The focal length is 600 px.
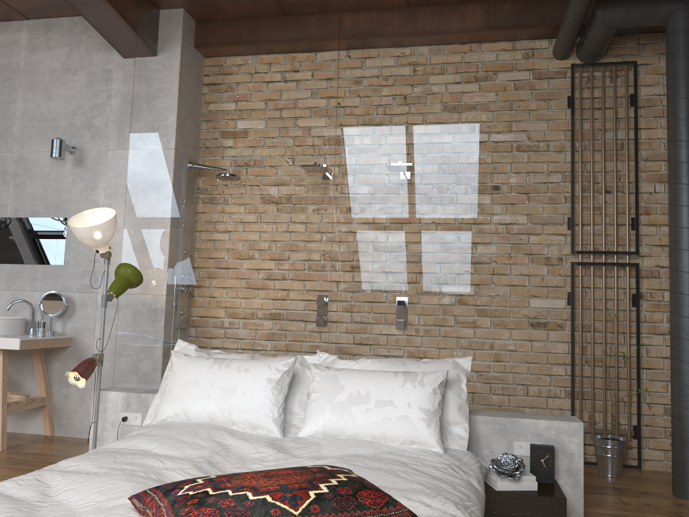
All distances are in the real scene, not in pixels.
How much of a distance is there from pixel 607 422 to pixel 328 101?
289 cm

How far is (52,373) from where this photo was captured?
463cm

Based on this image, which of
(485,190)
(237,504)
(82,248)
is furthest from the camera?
(82,248)

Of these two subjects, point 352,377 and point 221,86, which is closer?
point 352,377

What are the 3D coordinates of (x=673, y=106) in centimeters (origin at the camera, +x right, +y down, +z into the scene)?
(205, -95, 372)

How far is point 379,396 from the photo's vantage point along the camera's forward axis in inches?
115

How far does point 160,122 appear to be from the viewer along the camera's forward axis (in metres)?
3.95

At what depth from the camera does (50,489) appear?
2.04 metres

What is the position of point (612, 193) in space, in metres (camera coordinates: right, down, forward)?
(1.92, -0.46, 4.27)

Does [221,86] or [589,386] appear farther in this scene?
[589,386]

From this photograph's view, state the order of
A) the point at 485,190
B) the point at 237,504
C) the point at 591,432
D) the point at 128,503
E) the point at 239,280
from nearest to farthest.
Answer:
the point at 237,504
the point at 128,503
the point at 485,190
the point at 239,280
the point at 591,432

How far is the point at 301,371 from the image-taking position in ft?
10.9

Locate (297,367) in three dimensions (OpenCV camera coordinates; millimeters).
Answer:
(-265, 608, 3337)

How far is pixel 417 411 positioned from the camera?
285cm

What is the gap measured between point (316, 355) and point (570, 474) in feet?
4.82

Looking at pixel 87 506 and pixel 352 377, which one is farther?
pixel 352 377

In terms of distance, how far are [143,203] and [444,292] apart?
2.03 meters

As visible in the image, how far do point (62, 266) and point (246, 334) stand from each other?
6.39 feet

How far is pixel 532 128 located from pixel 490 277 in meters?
0.90

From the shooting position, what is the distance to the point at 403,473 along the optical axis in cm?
230

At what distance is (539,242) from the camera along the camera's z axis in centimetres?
340

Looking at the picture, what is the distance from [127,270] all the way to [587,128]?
3.34 metres

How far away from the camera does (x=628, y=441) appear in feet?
13.5
